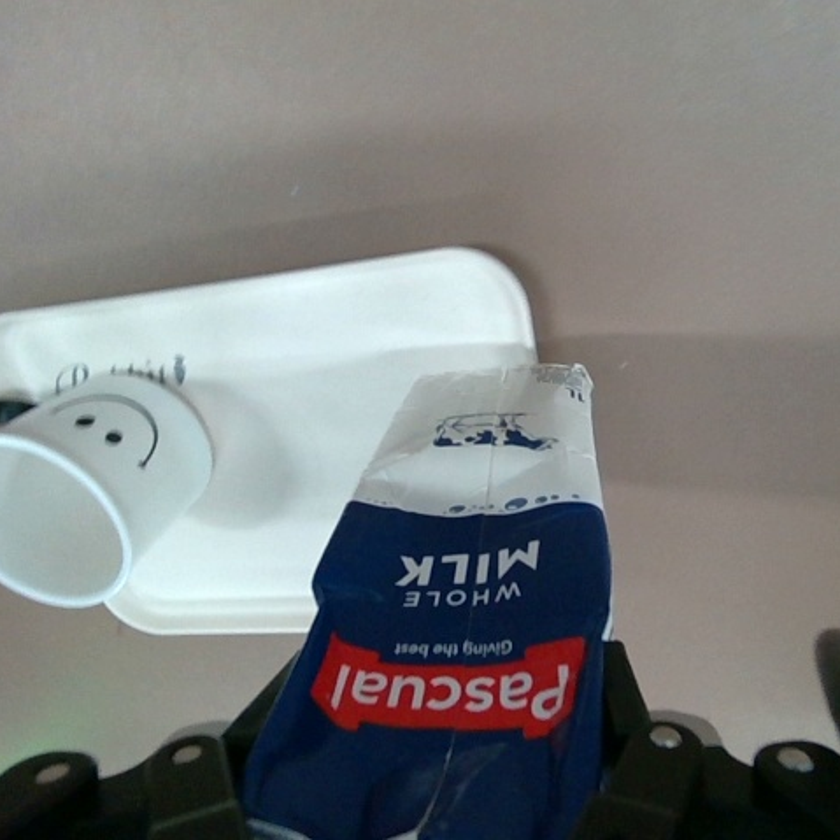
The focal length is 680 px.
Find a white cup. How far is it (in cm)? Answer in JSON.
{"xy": [55, 497], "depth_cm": 34.5}
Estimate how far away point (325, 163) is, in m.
0.31
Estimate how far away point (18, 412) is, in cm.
36.6
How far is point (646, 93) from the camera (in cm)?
27.5
